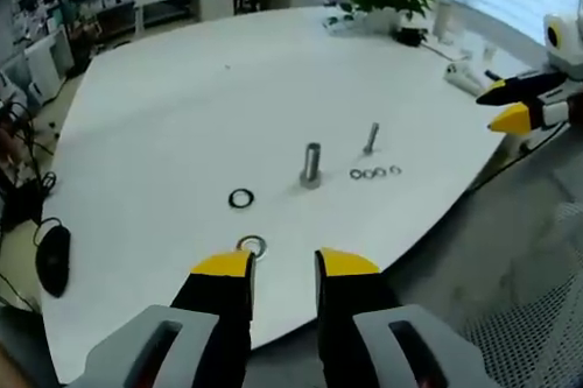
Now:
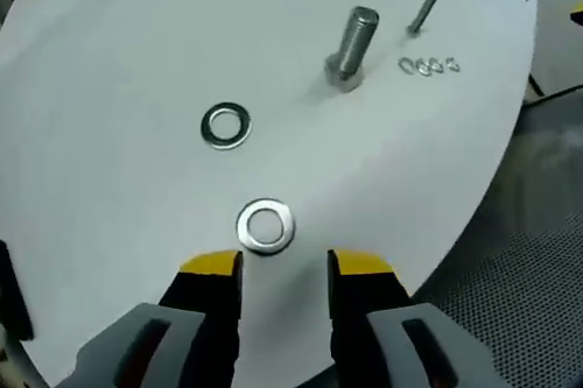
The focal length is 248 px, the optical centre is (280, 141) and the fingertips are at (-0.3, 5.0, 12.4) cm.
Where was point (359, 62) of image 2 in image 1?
[315, 174]
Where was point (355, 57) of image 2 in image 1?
[312, 171]
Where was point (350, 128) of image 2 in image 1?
[308, 209]
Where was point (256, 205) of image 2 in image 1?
[249, 239]
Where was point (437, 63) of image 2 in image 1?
[381, 170]
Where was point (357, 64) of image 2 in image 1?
[314, 175]
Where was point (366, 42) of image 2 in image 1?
[316, 163]
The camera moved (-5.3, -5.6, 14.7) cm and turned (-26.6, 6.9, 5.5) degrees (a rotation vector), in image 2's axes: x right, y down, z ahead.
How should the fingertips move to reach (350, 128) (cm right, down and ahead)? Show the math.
In image 1: (308, 209)
Lens distortion: small
Corrected for the turn = (308, 209) rotated by (26.6, -6.9, -5.5) degrees = (278, 90)
Disparity in x = 278 - 350 = -72 px
Pixels from centre = 278 - 280 = -2 px
Depth = (focal length * move right - pixels from centre * move ahead) / disparity = (248 * (-5.3) - (-2) * 14.7) / (-72) = (-1314.4 - (-29.4)) / (-72) = -1285 / (-72) = 17.8 cm
Right of the camera ≈ 5.2 cm
Down from the camera ≈ -1.0 cm
Offset = (right, down, depth) - fingertips = (5.2, -1.0, 17.8) - (-0.3, 5.0, 12.4) = (5.5, -6.0, 5.4) cm
Between the fingers? no
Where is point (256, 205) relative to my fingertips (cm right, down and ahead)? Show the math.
In image 1: (249, 239)
Lens distortion: too large to triangulate
Estimated depth ≈ 15.3 cm
Right of the camera ≈ -1.5 cm
Down from the camera ≈ 4.1 cm
Offset = (right, down, depth) - fingertips = (-1.5, 4.1, 15.3) - (-0.3, 5.0, 12.4) = (-1.2, -0.9, 2.9) cm
Between the fingers? no
